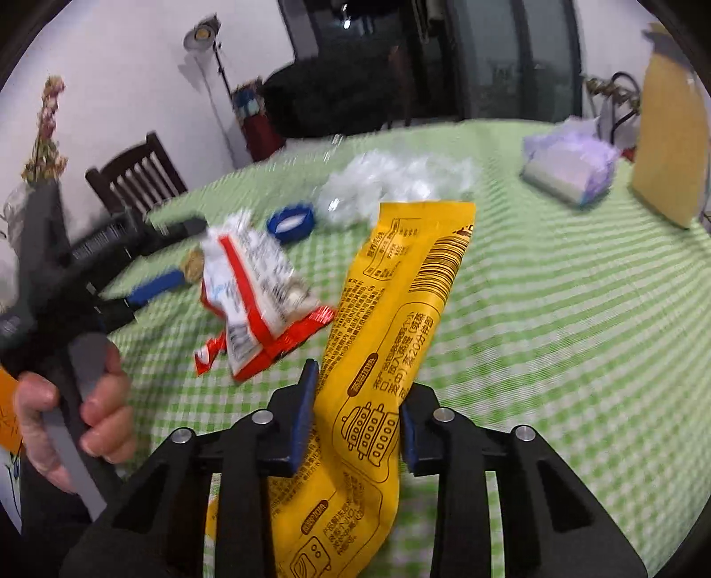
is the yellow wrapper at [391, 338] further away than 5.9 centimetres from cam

yep

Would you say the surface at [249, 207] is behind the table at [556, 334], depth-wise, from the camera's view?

yep

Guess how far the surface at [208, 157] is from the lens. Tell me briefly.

Depth: 128.5 centimetres.

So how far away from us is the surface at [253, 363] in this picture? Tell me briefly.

Depth: 16.4 centimetres.

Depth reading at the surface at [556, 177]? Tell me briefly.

Approximately 22.5 centimetres.

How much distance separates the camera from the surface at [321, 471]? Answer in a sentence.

I'd say 9.9 centimetres.

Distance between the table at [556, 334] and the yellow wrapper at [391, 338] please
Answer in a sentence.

I get 12.1 centimetres.

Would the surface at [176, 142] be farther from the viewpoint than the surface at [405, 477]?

yep

